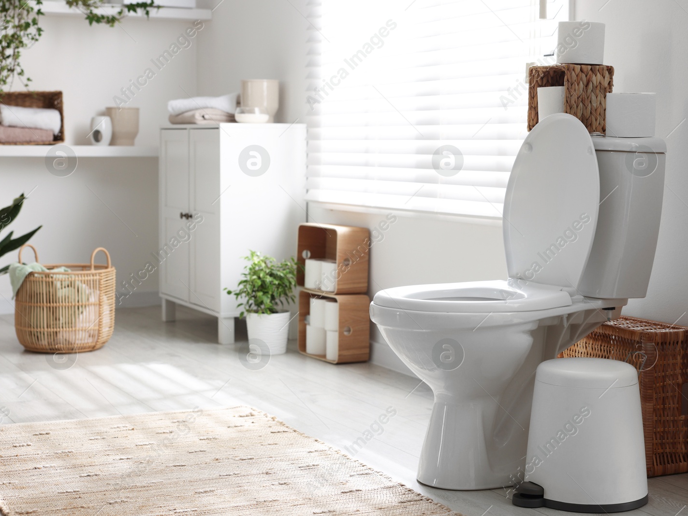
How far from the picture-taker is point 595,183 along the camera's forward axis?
2.22 meters

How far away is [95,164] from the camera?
16.4 feet

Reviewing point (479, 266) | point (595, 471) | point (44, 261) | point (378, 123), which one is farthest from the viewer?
point (44, 261)

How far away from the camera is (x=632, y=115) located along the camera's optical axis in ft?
7.40

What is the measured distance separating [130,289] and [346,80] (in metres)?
2.04

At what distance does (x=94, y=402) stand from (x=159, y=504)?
3.44 ft

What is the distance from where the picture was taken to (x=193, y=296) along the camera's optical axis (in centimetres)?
424

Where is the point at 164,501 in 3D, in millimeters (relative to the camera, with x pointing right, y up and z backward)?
(-417, -564, -2066)

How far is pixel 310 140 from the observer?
4.07 metres

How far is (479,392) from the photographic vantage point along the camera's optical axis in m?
2.21

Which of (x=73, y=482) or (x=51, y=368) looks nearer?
(x=73, y=482)

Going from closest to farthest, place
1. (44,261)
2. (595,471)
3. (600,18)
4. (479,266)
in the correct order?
(595,471), (600,18), (479,266), (44,261)

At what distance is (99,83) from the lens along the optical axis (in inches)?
195

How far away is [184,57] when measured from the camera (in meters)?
5.20

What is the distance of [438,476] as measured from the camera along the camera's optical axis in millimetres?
2217

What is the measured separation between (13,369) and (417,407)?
161 cm

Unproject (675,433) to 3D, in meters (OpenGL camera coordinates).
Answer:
(0.87, -0.46, -2.33)

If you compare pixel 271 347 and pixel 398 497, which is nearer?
pixel 398 497

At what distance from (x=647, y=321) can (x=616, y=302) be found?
7.3 inches

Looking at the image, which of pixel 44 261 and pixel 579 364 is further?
pixel 44 261

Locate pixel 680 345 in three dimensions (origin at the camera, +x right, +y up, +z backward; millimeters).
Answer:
(870, -225, -2294)

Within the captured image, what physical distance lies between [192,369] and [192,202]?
976 mm

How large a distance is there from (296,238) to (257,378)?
0.96 m
